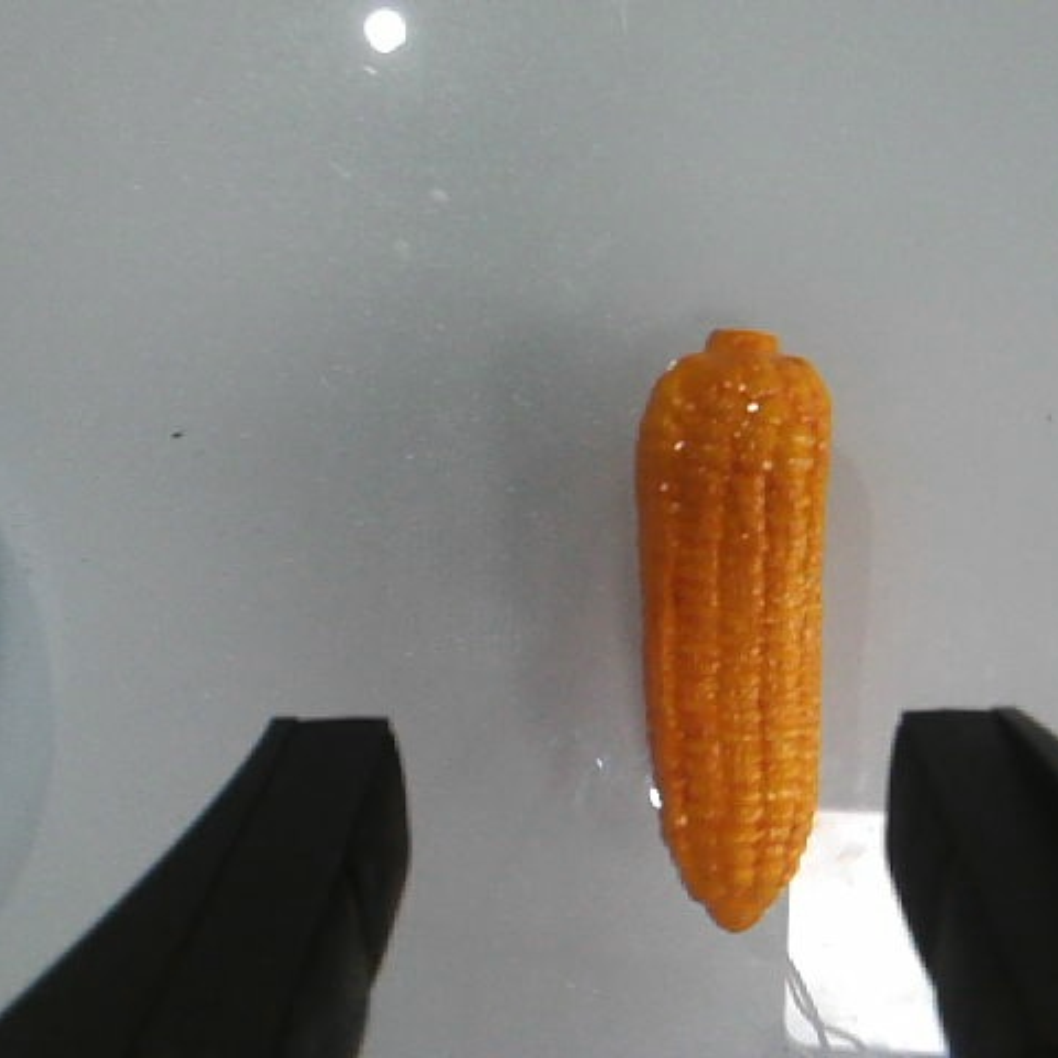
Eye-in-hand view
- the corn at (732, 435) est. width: 1.6 inches
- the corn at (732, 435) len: 5.4 inches
